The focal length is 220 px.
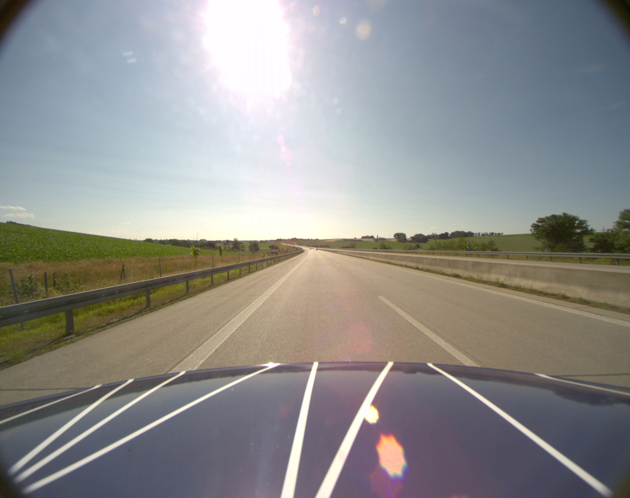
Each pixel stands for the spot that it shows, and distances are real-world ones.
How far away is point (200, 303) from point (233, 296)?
3.95 ft

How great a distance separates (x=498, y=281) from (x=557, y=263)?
1482cm

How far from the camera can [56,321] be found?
4.11m

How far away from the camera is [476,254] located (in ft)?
98.6

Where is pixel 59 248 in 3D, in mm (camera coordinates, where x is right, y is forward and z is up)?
(-37869, 32659, 478)

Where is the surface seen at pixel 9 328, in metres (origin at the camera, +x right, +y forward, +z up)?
(-4.85, 3.50, -1.22)

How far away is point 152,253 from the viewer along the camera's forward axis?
144ft

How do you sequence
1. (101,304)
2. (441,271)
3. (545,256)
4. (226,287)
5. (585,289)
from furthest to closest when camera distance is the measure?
(545,256), (441,271), (226,287), (585,289), (101,304)

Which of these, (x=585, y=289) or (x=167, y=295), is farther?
(x=167, y=295)

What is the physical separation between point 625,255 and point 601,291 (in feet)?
49.9

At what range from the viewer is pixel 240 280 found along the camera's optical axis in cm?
1254

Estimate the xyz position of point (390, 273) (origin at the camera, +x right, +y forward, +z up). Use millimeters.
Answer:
(4375, 13020, -1316)

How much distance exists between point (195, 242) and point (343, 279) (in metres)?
14.2

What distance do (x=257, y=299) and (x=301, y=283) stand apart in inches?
129

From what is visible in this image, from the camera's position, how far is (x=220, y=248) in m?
27.8

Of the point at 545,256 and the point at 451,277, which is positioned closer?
the point at 451,277

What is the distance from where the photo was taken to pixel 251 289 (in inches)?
370

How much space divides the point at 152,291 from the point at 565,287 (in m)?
11.5

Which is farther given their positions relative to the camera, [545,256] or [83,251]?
[83,251]

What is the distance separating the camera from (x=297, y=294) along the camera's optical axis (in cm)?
813

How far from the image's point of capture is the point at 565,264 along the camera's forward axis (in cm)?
1599

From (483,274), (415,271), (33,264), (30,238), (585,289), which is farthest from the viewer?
(30,238)

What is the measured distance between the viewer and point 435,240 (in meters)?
51.4
